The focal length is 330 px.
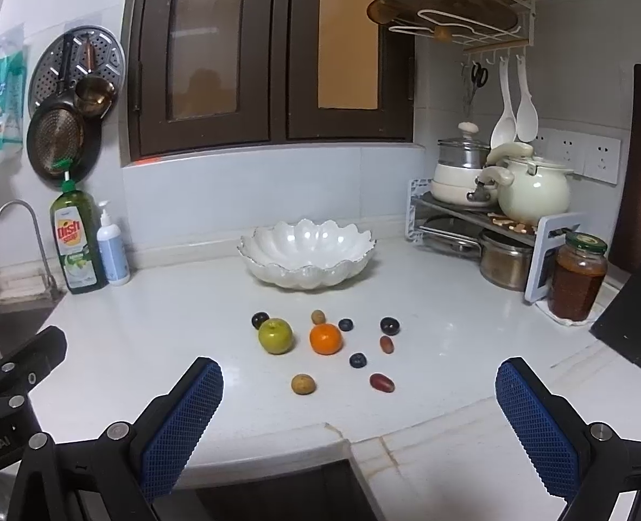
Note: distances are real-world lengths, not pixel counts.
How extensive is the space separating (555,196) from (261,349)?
1.907 feet

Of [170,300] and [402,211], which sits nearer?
[170,300]

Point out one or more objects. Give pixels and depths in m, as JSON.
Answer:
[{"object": "green apple", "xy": [275, 336], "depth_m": 0.444}, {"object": "jar", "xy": [576, 276], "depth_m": 0.439}, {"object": "pot rack", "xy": [483, 221], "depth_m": 0.604}, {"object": "empty white scalloped bowl", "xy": [306, 253], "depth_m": 0.785}, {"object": "orange", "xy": [325, 338], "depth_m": 0.447}]

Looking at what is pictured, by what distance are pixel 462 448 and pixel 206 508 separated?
29.9 cm

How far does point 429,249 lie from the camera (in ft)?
2.710

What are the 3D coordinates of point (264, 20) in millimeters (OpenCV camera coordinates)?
(-162, -602, 681)

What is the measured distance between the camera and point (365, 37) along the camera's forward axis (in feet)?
2.529

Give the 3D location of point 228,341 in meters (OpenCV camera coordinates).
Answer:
(-0.143, 0.123, 0.489)

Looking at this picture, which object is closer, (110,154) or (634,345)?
(634,345)

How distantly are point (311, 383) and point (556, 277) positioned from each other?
0.452 meters

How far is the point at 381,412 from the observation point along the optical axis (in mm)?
351

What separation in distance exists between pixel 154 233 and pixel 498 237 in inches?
30.75

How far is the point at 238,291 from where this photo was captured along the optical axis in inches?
25.29

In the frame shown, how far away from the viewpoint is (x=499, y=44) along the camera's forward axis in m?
0.556

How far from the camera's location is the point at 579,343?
1.357ft

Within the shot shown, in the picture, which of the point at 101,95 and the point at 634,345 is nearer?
the point at 634,345

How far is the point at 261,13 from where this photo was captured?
0.671 metres

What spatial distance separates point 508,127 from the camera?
1.983ft
